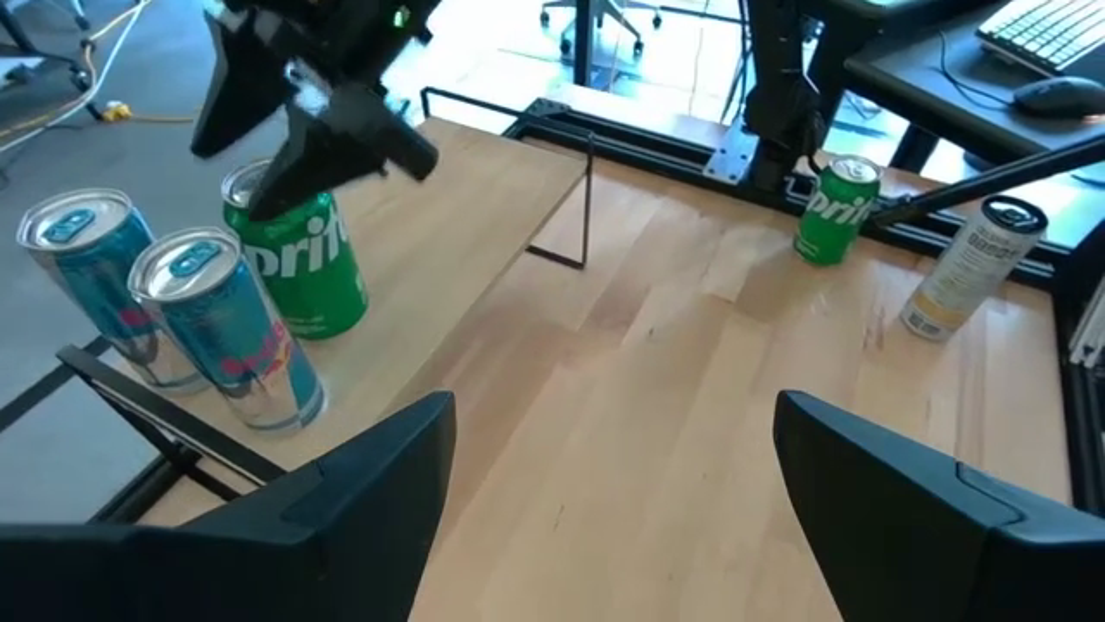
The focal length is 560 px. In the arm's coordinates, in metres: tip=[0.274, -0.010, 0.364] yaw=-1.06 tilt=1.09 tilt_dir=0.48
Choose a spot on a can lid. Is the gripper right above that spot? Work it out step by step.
Can lid: pixel (78, 215)
Where the gripper would land: below the picture
Offset right in the picture ≈ -0.264 m
Offset up in the picture ≈ 0.183 m
Picture right, in the arm's axes = (cos(yaw), sin(yaw)) = (cos(-1.06), sin(-1.06)) = (0.489, -0.872)
Picture up, in the arm's axes = (-sin(yaw), cos(yaw)) = (0.872, 0.489)
Move = offset right · picture right + offset up · picture up = -0.264 · (0.489, -0.872) + 0.183 · (0.872, 0.489) = (0.030, 0.320) m
Goal = tip + move = (0.274, -0.010) + (0.030, 0.320) = (0.304, 0.310) m
Distance to move = √(0.030² + 0.320²) = 0.321 m
Lined up (within 0.02 m)? 0.321 ≥ 0.02, so no
